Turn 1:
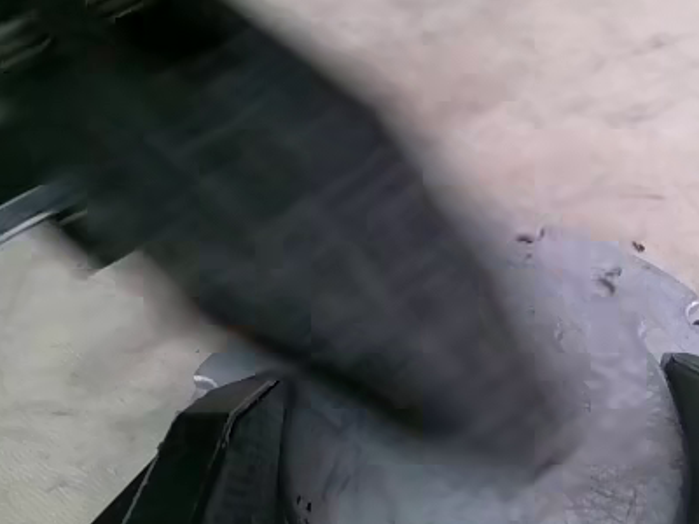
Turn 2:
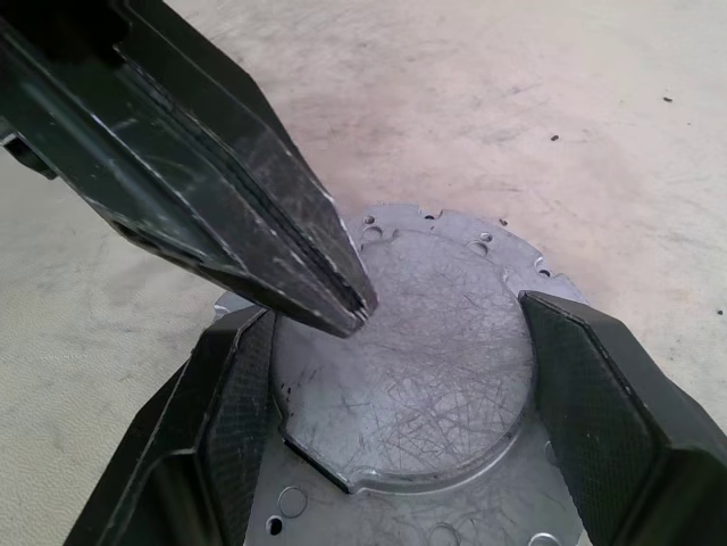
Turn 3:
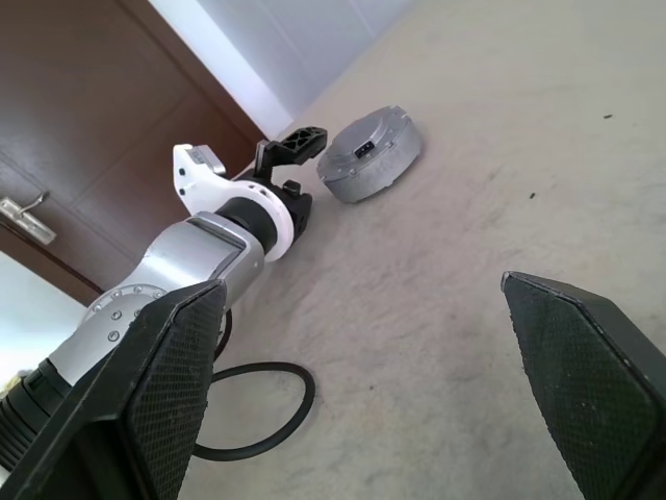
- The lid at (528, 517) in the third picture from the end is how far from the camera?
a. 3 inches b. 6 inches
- a
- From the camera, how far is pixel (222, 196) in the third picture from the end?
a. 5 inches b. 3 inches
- b
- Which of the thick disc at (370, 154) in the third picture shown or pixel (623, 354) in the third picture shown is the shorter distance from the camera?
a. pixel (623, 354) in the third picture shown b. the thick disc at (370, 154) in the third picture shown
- a
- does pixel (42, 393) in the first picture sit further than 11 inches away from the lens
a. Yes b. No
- b
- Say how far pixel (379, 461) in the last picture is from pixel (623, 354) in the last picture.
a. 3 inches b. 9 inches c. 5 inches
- c
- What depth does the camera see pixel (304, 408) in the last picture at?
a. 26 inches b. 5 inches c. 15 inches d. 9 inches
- d
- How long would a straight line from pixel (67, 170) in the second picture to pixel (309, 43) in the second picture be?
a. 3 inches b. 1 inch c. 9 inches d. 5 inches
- c
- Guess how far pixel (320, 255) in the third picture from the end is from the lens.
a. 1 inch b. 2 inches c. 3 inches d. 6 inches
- c
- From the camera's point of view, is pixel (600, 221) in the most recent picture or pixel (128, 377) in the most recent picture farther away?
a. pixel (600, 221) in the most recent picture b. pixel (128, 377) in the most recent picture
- a
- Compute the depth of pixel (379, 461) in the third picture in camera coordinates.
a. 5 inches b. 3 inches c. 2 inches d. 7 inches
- d
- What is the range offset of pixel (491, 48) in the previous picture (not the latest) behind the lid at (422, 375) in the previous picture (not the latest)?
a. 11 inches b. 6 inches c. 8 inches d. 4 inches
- b
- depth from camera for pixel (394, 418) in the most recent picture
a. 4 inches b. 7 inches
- b
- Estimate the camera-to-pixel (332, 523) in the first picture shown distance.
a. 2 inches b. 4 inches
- b
